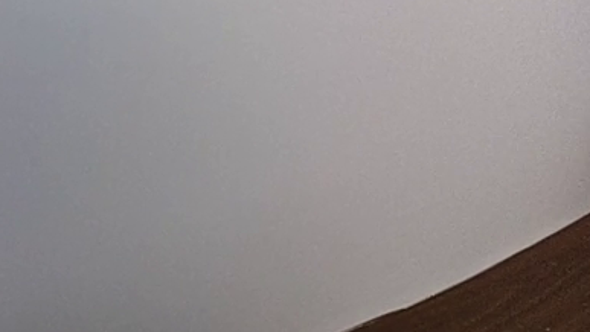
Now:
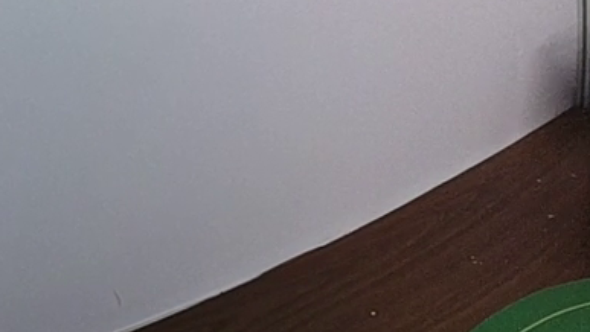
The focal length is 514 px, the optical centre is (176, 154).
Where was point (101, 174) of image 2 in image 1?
[200, 230]
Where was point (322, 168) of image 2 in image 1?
[411, 232]
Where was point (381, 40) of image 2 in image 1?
[476, 107]
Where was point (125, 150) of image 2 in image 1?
[225, 207]
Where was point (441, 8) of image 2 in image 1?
[534, 75]
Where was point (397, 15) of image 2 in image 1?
[492, 83]
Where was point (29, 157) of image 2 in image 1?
[131, 210]
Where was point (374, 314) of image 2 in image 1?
out of view
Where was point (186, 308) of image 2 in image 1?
out of view
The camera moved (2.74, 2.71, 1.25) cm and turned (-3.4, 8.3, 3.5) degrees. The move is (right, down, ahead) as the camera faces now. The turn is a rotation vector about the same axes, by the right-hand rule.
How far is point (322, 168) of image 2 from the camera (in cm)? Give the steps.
In image 1: (411, 232)
Lens distortion: too large to triangulate
Estimated depth ≈ 59.3 cm
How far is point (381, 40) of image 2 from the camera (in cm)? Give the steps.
In image 1: (476, 107)
Lens distortion: too large to triangulate
Estimated depth ≈ 56.5 cm
